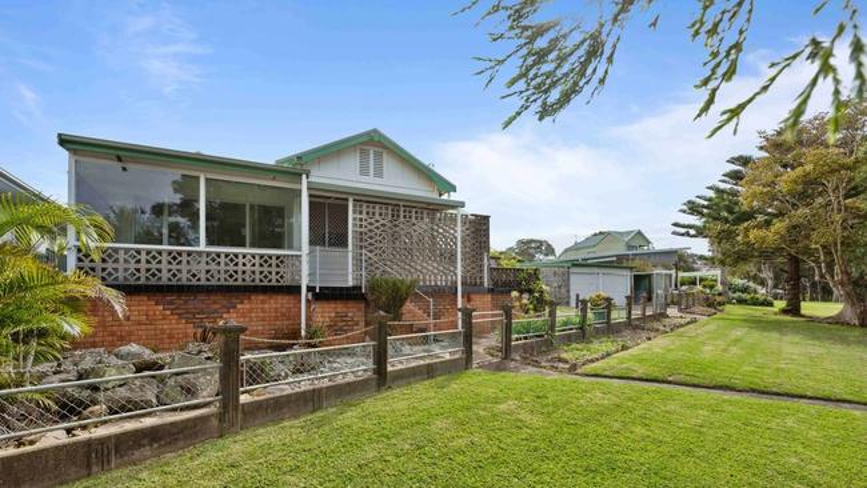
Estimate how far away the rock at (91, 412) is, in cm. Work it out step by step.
Opposite edges: (78, 416), (108, 410)
True size ≈ 31.3 cm
Apparent size = sqrt((108 - 78)^2 + (416 - 410)^2) = 31 px
Focal length ≈ 480 px
Depth = focal length * true size / apparent size = 480 * 31.3 / 31 = 484.6 cm
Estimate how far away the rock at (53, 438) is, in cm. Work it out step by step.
Opposite edges: (33, 445), (68, 436)
True size ≈ 33.5 cm
Apparent size = sqrt((68 - 33)^2 + (445 - 436)^2) = 36 px
Depth = focal length * true size / apparent size = 480 * 33.5 / 36 = 446.7 cm
